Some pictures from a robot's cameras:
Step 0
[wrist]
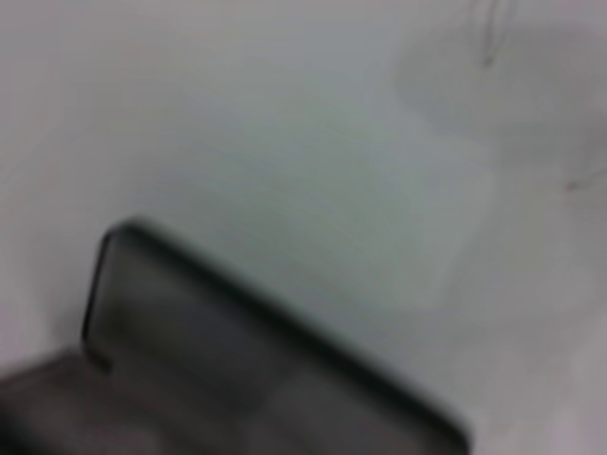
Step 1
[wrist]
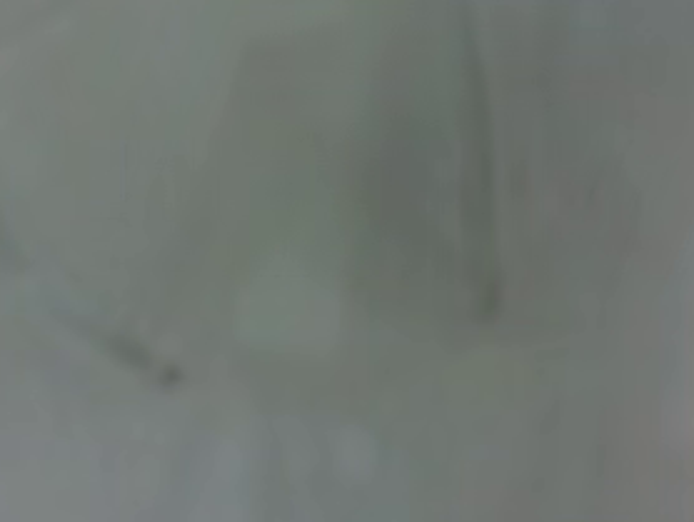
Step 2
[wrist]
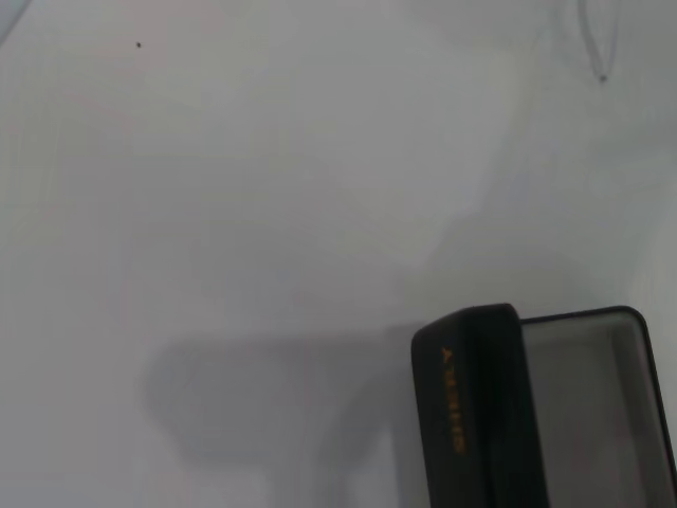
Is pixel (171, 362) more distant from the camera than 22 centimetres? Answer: Yes.
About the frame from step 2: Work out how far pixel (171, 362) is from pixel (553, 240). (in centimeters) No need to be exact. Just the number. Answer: 17
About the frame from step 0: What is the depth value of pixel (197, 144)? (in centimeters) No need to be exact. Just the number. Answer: 30
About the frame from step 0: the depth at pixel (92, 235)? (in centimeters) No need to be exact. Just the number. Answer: 29
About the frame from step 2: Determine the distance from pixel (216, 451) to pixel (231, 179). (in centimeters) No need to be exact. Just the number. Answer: 12
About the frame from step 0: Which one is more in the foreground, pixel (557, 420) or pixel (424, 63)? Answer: pixel (557, 420)
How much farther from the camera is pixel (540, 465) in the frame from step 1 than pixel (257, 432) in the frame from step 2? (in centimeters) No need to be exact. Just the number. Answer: 5
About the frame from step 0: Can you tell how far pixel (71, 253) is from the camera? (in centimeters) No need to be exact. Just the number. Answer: 29
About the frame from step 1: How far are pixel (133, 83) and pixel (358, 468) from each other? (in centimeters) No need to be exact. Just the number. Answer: 11
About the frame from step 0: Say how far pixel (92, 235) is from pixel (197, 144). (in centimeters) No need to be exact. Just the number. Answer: 7
